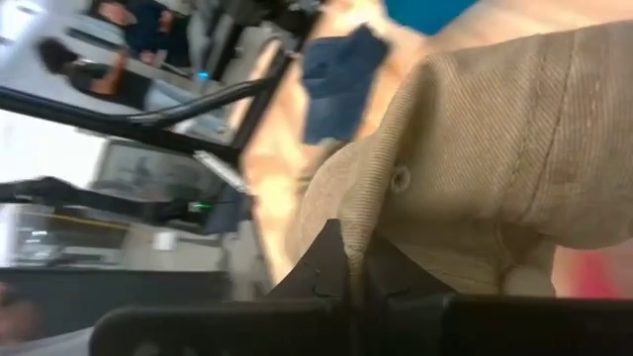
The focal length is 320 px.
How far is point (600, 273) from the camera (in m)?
0.24
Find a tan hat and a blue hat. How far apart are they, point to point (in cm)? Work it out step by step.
Tan hat: pixel (487, 179), depth ≈ 10.2 cm
Blue hat: pixel (343, 58), depth ≈ 45.1 cm
Offset across the image ≈ 17.1 cm
Depth offset = 45.1 - 10.2 = 34.9 cm
Total distance = √(offset across the image² + depth offset²) = √(17.1² + 34.9²) = 38.9 cm
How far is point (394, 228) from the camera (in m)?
0.12
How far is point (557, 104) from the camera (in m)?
0.10
